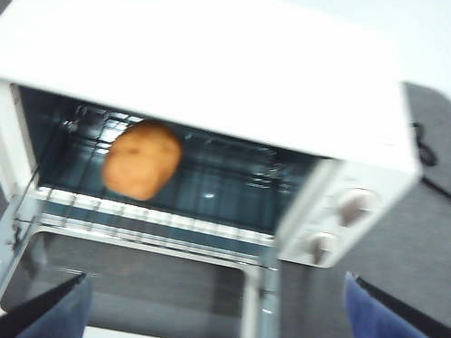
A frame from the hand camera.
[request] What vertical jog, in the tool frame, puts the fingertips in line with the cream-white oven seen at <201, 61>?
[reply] up 6.0 cm
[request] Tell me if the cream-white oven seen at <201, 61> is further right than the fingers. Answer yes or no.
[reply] no
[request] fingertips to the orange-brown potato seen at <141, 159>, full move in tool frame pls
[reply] left 7.5 cm, down 2.2 cm, forward 25.0 cm
